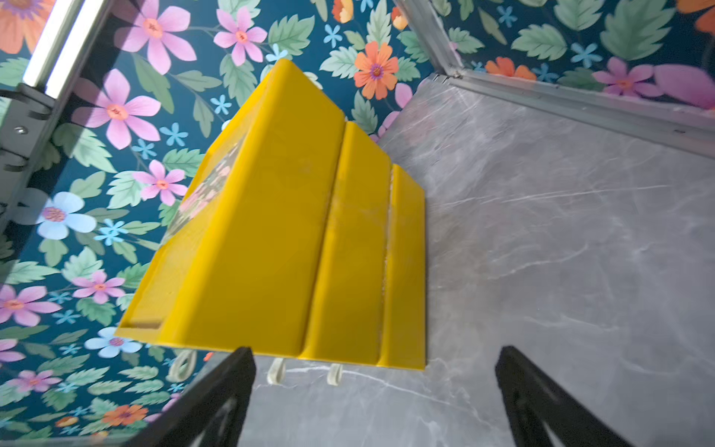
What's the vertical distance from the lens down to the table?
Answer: 25.9 cm.
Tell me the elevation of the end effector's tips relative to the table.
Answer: 17.8 cm.
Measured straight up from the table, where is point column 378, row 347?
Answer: 8.1 cm.
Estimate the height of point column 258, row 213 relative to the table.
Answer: 21.0 cm.
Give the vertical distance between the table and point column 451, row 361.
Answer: 0.0 cm.
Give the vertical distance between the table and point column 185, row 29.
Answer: 31.8 cm.
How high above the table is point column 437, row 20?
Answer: 6.5 cm.
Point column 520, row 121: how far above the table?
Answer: 0.0 cm.
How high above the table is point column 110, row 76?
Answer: 35.7 cm.
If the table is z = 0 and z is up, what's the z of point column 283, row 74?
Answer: 22.8 cm.
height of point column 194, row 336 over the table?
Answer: 21.9 cm.
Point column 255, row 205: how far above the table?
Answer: 21.3 cm.
